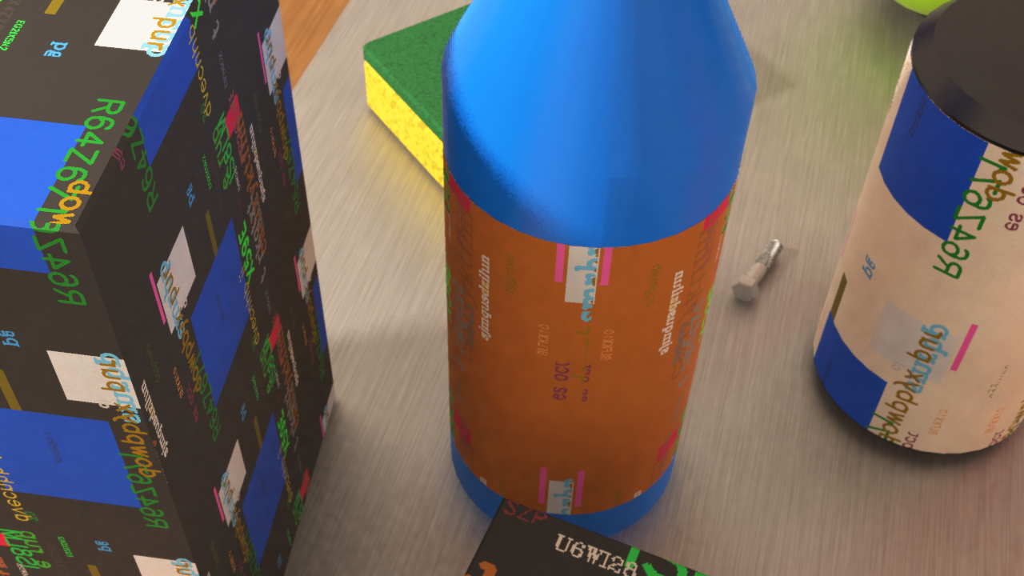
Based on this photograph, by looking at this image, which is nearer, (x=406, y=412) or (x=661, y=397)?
(x=661, y=397)

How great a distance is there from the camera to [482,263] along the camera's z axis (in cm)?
26.4

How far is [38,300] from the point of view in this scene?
18.7cm

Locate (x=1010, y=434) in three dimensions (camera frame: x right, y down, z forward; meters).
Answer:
(0.146, 0.043, 0.356)

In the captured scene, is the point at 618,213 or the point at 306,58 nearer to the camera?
the point at 618,213

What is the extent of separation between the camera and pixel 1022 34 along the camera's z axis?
291 mm

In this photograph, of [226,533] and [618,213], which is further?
[226,533]

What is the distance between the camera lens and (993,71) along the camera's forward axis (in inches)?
11.09

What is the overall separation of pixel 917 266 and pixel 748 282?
86 mm

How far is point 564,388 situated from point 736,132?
75 mm

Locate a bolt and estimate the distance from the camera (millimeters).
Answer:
(756, 273), 395 millimeters

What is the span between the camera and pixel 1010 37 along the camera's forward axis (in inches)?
11.44

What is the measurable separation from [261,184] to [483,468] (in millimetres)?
105

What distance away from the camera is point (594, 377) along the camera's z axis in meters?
0.28

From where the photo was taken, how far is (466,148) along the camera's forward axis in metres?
0.24

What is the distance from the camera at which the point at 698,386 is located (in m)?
0.37

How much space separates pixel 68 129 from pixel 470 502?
0.19 m

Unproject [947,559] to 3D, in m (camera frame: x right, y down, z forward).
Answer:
(0.120, 0.075, 0.334)
